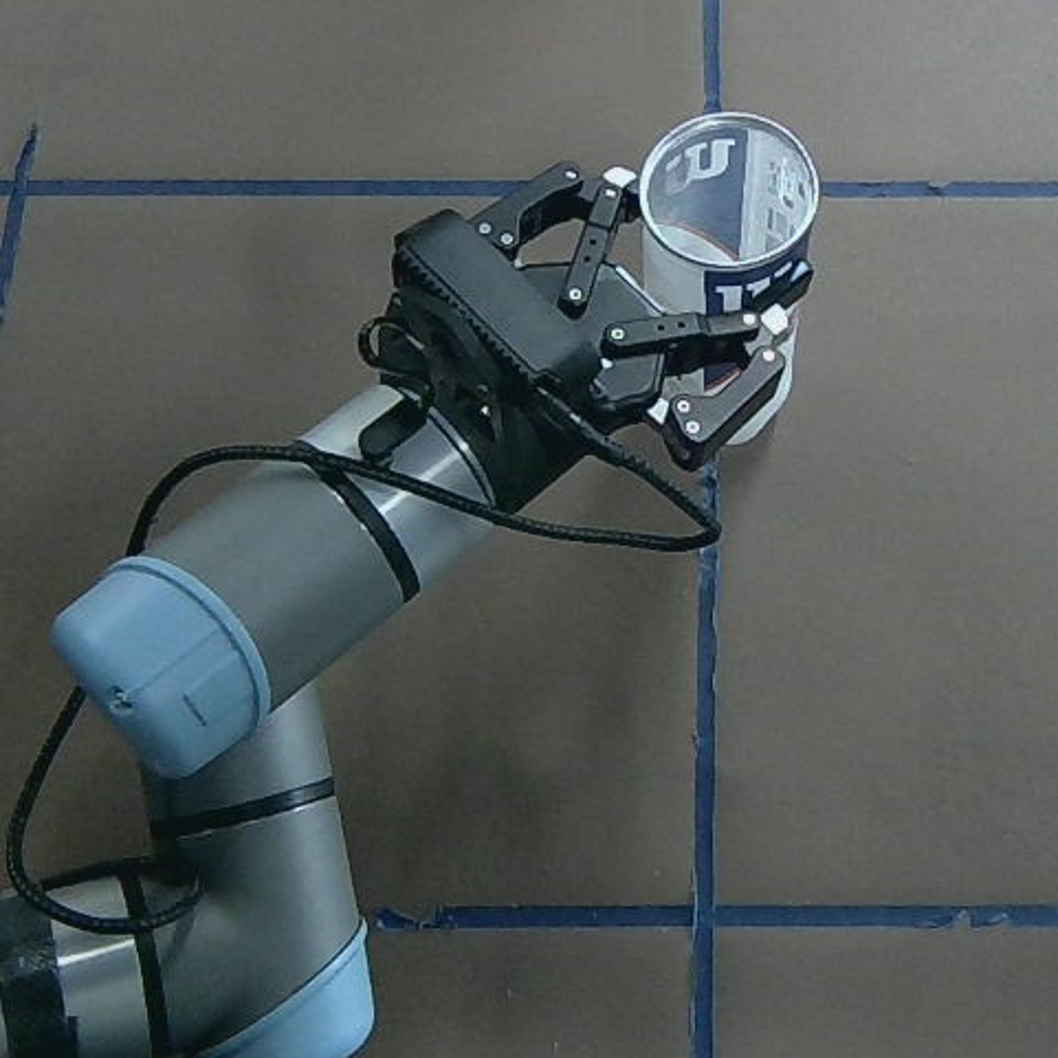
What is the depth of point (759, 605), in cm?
81.5
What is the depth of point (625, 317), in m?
0.643
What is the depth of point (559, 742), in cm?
78.7
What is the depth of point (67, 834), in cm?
76.7
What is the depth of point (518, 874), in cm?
76.2
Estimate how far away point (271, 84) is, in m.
0.925
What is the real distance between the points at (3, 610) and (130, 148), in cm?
27.5
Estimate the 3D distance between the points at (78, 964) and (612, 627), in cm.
30.6
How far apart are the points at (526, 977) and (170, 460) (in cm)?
33.1
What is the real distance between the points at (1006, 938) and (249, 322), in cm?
52.1
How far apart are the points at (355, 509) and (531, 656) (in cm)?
26.3
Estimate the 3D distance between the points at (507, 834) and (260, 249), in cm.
36.0
